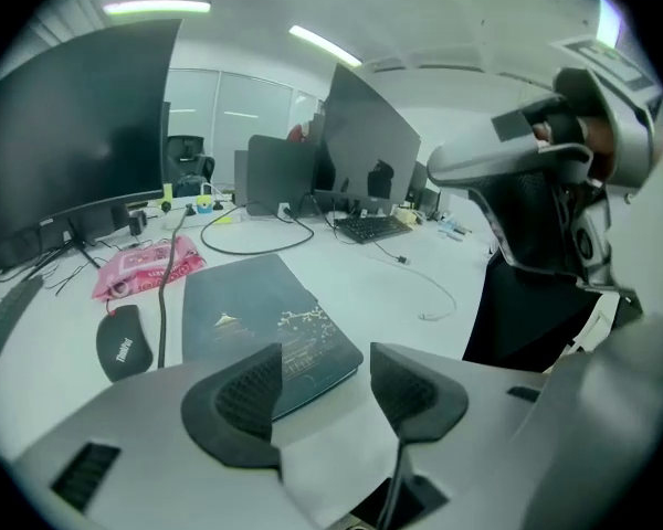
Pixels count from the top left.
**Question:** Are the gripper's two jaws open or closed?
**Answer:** Open, with a gap between them

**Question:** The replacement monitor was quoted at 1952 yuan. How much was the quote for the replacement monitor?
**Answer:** 1952 yuan

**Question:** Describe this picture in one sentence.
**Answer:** A gripper reaches over an office desk holding a dark flat item with gold decoration, a ThinkPad mouse, a pink packet, cables and monitors, with another gripper-like device at the right.

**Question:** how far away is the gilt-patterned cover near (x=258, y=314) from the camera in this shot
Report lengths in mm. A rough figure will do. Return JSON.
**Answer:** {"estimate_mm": 164}

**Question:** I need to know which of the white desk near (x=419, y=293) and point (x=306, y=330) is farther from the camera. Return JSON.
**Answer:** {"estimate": "white desk near (x=419, y=293)"}

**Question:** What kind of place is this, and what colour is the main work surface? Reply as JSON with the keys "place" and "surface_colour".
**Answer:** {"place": "office", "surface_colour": "white"}

